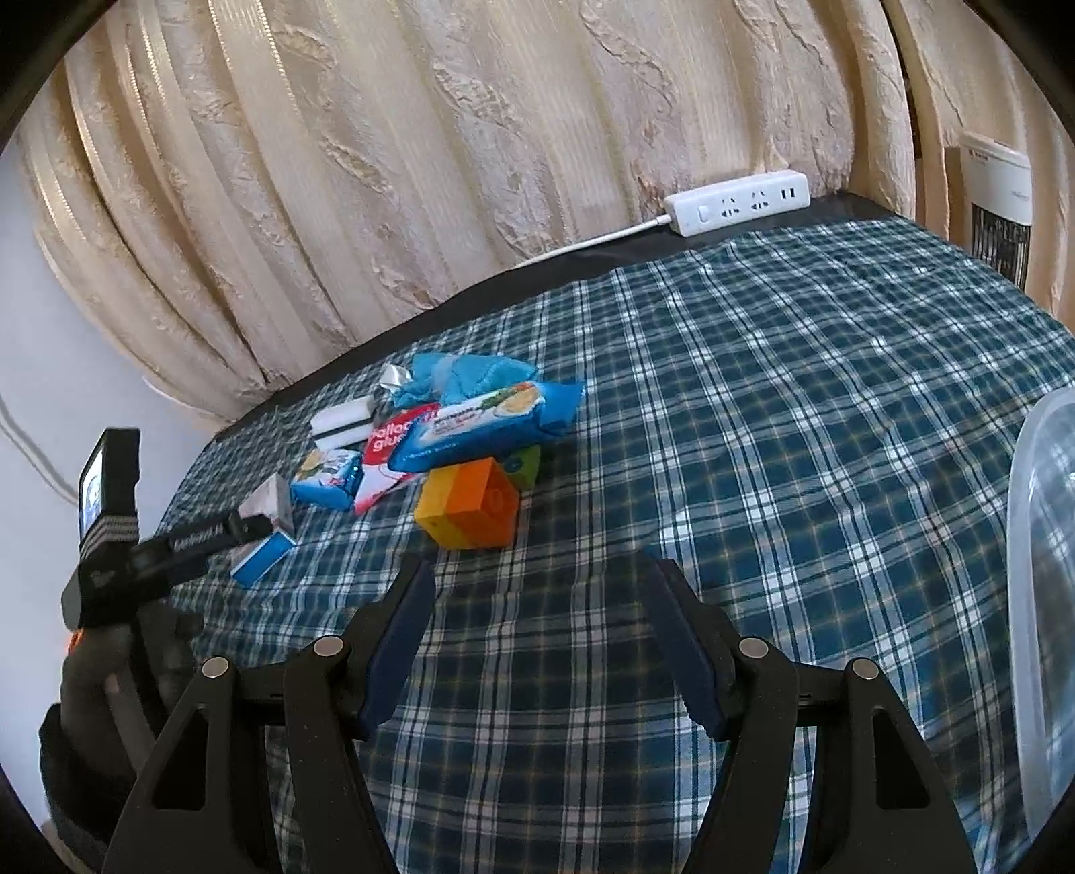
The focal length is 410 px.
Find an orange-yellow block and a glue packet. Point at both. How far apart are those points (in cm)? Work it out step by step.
Orange-yellow block: pixel (468, 505), depth ≈ 18.3 cm
Glue packet: pixel (498, 423), depth ≈ 20.4 cm
Gap across the image ≈ 4.0 cm
Depth gap = 20.4 - 18.3 = 2.1 cm
Distance = √(gap across the image² + depth gap²) = √(4.0² + 2.1²) = 4.5 cm
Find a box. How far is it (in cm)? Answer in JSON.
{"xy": [270, 499], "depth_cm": 29.2}
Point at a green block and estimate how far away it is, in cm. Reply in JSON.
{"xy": [521, 465], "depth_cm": 21.3}
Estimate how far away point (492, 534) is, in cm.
19.3
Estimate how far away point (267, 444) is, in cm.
45.0
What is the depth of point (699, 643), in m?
0.075
